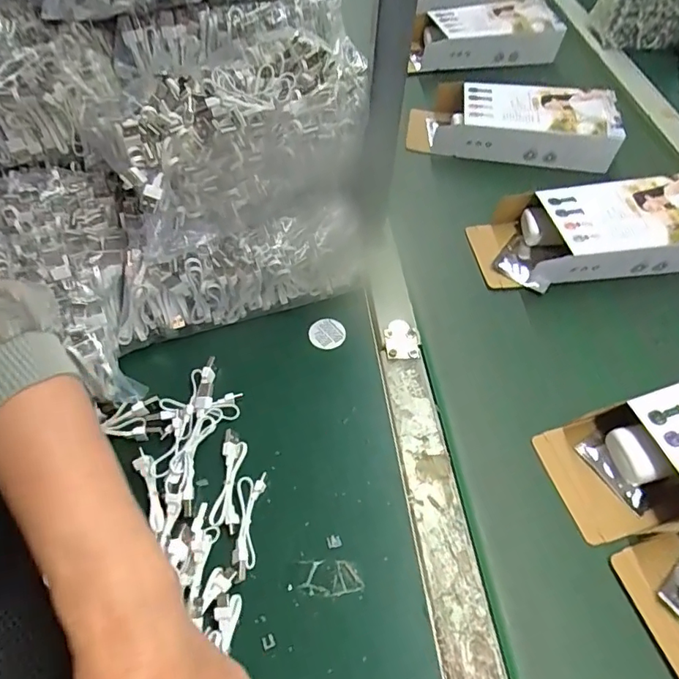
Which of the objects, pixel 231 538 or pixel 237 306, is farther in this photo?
pixel 237 306

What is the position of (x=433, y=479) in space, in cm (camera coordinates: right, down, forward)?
(7.6, 11.4, 41.2)

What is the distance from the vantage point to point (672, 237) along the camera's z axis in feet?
1.664

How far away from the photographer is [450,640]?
1.140 ft

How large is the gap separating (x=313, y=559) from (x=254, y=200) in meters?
0.286

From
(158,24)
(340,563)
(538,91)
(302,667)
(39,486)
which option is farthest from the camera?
(538,91)

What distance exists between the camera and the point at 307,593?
1.175ft

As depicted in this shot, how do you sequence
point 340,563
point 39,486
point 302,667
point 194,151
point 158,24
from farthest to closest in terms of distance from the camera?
point 158,24, point 194,151, point 340,563, point 302,667, point 39,486

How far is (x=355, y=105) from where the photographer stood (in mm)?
437

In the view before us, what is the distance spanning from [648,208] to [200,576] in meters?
0.541

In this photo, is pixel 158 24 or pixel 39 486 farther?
pixel 158 24

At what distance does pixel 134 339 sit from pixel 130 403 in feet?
0.215

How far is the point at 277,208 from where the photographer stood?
432 millimetres

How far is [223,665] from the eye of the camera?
10.44 inches

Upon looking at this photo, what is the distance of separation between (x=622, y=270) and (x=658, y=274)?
0.041 meters

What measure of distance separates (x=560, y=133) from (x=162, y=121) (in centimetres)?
45.4

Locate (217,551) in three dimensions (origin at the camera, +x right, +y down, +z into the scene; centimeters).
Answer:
(-8.8, 15.3, 36.7)

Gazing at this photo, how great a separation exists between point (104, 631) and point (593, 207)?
542 millimetres

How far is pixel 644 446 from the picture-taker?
1.314 ft

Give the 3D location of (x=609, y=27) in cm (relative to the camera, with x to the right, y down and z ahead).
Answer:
(41.8, -48.2, 78.7)

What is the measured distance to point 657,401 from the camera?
402 mm

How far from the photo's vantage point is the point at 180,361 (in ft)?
1.626

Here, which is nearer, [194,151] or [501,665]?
[501,665]
